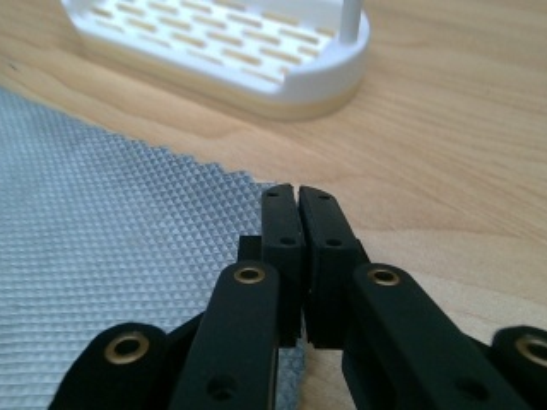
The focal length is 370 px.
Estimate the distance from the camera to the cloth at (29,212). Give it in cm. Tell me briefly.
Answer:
Estimated at 14.0 cm.
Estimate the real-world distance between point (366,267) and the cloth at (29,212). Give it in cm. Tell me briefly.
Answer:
roughly 13.1 cm
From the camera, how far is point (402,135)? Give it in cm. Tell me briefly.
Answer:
It's about 15.7 cm away.
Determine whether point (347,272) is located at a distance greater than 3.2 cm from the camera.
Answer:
yes
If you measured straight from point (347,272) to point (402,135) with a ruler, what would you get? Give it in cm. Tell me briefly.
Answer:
Estimated: 9.9 cm.
